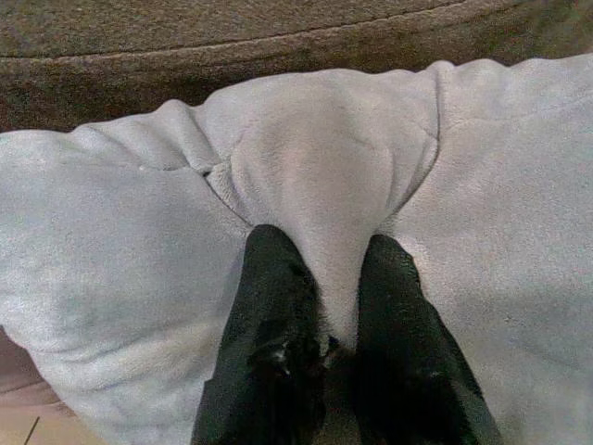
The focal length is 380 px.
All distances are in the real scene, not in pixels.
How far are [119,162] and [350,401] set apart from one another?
85 mm

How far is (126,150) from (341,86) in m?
0.064

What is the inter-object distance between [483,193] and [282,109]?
5.7 cm

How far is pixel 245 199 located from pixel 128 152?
0.127 ft

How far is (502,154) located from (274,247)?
69 mm

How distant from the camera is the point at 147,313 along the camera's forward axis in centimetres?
9.1

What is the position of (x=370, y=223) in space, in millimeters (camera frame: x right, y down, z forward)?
(17, 1, 87)

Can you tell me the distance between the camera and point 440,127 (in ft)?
0.359

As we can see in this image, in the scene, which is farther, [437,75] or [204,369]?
[437,75]

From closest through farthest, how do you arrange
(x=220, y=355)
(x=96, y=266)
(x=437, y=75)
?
(x=220, y=355) → (x=96, y=266) → (x=437, y=75)

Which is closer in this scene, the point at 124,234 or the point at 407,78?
the point at 124,234

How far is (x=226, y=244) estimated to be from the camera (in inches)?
3.82

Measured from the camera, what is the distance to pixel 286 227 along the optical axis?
3.40 inches

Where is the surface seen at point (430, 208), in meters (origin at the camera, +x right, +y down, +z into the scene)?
(0.035, -0.003, 0.097)

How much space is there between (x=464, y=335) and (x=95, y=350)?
89mm

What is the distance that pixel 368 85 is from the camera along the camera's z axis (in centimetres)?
11.1

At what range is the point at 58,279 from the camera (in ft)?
0.288

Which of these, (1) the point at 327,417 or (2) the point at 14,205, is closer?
(1) the point at 327,417

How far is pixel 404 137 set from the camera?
0.103 meters

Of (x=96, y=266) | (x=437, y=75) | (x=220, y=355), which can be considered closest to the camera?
(x=220, y=355)

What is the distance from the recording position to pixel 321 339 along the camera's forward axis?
0.070m

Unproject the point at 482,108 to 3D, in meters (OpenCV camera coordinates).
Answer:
(0.055, -0.033, 0.112)

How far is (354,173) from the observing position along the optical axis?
89 millimetres
